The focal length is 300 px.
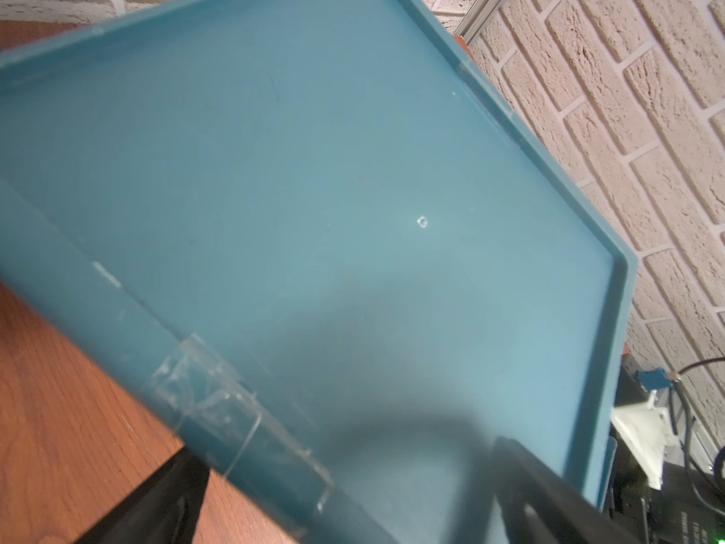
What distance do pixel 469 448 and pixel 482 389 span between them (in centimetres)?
1.9

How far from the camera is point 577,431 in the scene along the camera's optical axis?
0.396 feet

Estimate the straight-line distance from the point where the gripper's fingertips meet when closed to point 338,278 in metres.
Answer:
0.049

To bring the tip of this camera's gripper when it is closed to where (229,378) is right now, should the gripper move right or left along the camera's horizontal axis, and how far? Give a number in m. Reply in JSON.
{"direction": "left", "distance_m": 0.029}

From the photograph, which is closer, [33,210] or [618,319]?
[33,210]

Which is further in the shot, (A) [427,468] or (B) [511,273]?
(B) [511,273]

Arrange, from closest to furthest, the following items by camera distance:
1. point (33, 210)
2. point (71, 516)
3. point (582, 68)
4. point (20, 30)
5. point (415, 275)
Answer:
point (33, 210) → point (415, 275) → point (71, 516) → point (20, 30) → point (582, 68)

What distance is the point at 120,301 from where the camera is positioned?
63 millimetres

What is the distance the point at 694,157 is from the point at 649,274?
0.569ft

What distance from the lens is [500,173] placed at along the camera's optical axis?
0.157 m

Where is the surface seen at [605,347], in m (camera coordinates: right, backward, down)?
(0.108, -0.139, 0.032)

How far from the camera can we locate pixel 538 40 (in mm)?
532

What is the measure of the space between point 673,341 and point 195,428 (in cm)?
72.4

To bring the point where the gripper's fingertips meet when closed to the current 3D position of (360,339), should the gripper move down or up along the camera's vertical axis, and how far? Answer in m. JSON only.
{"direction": "up", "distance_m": 0.032}

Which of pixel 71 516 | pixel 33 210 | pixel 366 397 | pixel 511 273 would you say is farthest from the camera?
pixel 71 516

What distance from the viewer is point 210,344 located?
75 mm

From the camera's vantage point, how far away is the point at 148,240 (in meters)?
0.077

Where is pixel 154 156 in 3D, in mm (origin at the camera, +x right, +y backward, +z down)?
(-60, -86, -31)

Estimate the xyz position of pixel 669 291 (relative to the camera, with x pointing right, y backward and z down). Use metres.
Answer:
(0.494, -0.506, 0.030)

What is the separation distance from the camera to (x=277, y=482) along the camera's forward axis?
0.064m

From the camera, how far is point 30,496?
20.1 cm

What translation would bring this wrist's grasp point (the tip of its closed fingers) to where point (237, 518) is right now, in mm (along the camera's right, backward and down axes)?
(-100, -150, 138)

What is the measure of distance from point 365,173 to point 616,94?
1.865 ft

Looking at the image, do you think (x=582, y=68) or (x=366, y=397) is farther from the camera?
(x=582, y=68)

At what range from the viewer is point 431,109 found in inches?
5.95

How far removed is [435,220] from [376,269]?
3.8cm

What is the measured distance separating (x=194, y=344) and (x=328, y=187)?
6.4 cm
